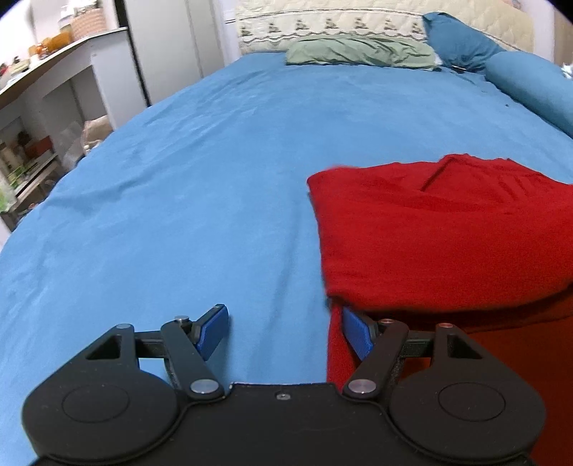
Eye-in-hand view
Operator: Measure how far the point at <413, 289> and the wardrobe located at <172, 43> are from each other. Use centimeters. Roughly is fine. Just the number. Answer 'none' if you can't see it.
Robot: 128
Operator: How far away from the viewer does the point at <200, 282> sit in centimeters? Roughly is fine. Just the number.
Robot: 18
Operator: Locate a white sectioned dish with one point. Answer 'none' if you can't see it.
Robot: none
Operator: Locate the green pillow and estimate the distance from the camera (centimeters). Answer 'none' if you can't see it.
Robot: <362, 51>, 79 cm
